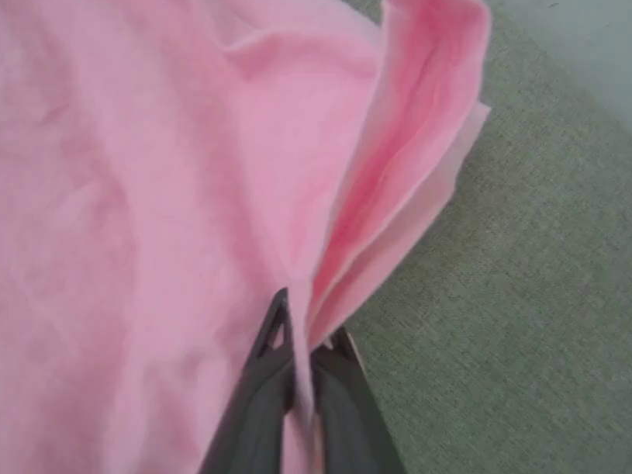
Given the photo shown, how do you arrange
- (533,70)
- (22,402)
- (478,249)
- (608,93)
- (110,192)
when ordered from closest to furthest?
(22,402) < (110,192) < (478,249) < (533,70) < (608,93)

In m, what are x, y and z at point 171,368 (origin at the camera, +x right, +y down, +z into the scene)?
(-0.044, 0.040, 0.113)

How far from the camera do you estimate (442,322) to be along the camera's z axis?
0.14m

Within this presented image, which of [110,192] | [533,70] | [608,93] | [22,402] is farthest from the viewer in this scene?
[608,93]

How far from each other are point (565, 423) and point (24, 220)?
0.21 m

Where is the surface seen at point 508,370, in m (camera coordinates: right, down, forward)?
(0.072, 0.050, 0.143)

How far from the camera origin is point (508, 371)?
0.14 meters

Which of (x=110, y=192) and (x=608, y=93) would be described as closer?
(x=110, y=192)

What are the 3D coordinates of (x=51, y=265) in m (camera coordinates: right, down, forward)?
(-0.085, 0.009, 0.119)

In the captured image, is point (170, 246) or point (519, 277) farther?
point (519, 277)

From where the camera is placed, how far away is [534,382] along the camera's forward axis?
144mm

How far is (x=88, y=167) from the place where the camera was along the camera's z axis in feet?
0.41

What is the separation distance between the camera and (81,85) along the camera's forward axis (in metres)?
0.13

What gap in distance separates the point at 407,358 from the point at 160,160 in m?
0.11

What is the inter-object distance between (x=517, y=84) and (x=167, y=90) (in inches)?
5.89

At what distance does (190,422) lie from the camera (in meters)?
0.11

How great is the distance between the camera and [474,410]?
0.453 ft

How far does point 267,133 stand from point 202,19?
47 millimetres

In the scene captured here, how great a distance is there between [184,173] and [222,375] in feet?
0.21

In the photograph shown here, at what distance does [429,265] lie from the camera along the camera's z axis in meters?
0.15

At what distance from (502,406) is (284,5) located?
161mm

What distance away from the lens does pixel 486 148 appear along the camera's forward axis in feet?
0.54
